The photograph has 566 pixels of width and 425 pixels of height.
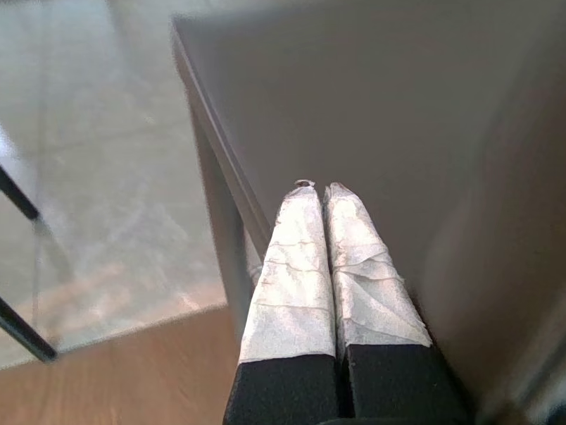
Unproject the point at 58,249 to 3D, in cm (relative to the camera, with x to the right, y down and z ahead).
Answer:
(-47.8, 8.0, 96.7)

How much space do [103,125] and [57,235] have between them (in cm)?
40.9

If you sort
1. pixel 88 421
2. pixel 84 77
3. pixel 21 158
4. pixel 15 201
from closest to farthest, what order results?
pixel 88 421
pixel 15 201
pixel 21 158
pixel 84 77

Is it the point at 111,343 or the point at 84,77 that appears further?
the point at 84,77

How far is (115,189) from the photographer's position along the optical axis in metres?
1.096

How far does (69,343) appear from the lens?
0.814m

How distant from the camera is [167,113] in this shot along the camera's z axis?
1316mm

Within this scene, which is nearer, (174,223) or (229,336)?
(229,336)

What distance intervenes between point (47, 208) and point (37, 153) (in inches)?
8.88

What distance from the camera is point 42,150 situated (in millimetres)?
1194

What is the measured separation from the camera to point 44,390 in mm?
755

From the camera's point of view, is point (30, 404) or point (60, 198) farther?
point (60, 198)

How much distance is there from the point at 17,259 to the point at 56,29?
1105 mm

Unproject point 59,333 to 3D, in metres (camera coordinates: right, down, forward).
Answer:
(-0.412, 0.224, 0.830)

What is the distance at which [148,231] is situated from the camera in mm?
1004

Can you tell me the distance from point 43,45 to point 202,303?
1.249 metres

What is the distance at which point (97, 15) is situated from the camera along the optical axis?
176.1cm

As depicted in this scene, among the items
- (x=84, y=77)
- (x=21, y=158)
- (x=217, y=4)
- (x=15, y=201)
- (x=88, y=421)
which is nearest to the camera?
(x=88, y=421)

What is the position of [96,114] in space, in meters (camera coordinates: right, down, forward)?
(-0.535, -0.280, 1.307)

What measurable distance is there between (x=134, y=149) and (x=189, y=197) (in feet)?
0.812

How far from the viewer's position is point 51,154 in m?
1.185

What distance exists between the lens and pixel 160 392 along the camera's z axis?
756mm

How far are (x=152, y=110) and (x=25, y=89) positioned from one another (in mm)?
431
